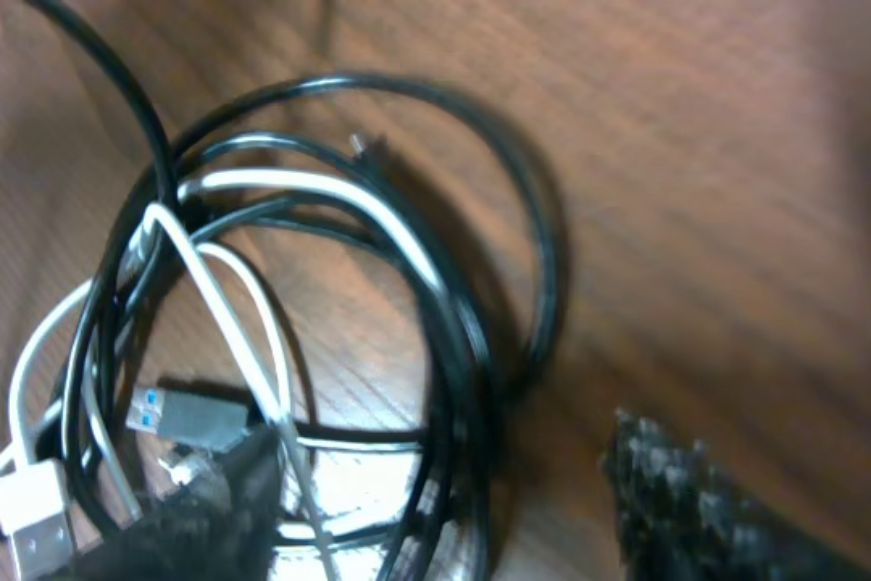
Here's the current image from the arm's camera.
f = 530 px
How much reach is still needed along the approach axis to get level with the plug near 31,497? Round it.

Roughly 3 centimeters ahead of the tips.

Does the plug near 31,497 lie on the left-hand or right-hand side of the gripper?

It's left for the plug near 31,497.

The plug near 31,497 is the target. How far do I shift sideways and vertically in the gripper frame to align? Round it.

Shift 11 centimeters to the left and 4 centimeters down.

